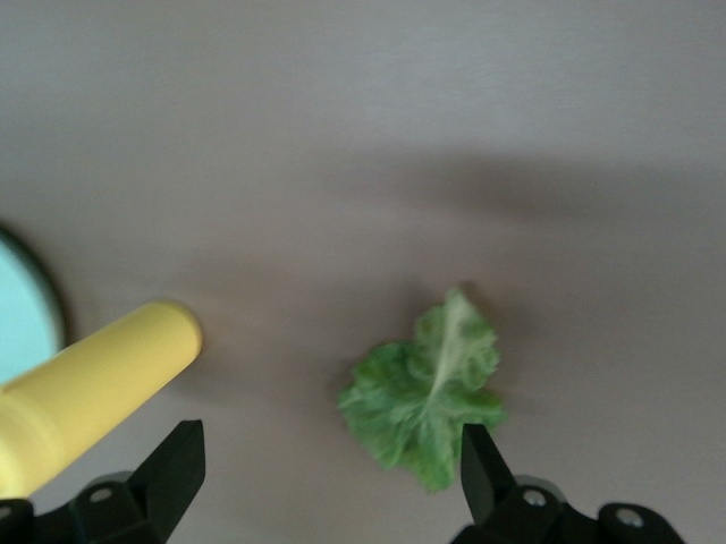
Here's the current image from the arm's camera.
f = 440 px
(1) Find the distance between the surface at x=583, y=62 and the leaf at x=427, y=390. Give it in cm. Just the number.
Solution: 22.9
(2) Relative to the camera, is the leaf at x=427, y=390 nearer than the surface at x=486, y=442? True or false?
Solution: false
(3) is the surface at x=153, y=188 further away than 60 cm from cam
True or false?
Solution: false
(4) Measure the surface at x=466, y=221 to the surface at x=486, y=442, straight line. Give it in cm. Just the number.
Solution: 18.0
(5) Depth estimate for the surface at x=444, y=143, please. Give it in cm. Just the number.
Solution: 27.5
(6) The surface at x=525, y=392 is it farther from camera than the surface at x=148, y=519? True or false?
Solution: true
(7) Work out how far the surface at x=466, y=221 is from the camera's viewpoint. Give it in cm. Just the number.
Solution: 28.6
(8) How far back from the lens is the surface at x=583, y=62 (cm)? Just the number.
Solution: 24.3
